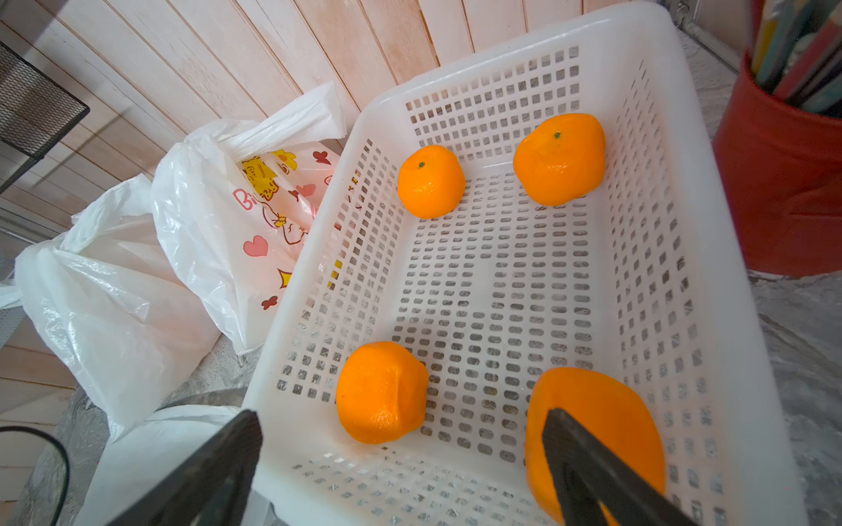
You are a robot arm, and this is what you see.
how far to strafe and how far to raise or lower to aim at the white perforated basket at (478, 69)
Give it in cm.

Shift it 6.9 centimeters to the right and 11.4 centimeters up.

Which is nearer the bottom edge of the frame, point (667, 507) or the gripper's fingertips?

Point (667, 507) is nearer the bottom of the frame than the gripper's fingertips.

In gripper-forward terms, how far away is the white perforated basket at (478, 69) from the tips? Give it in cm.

Around 26.7 centimeters forward.

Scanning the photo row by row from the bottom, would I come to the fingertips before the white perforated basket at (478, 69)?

Yes.

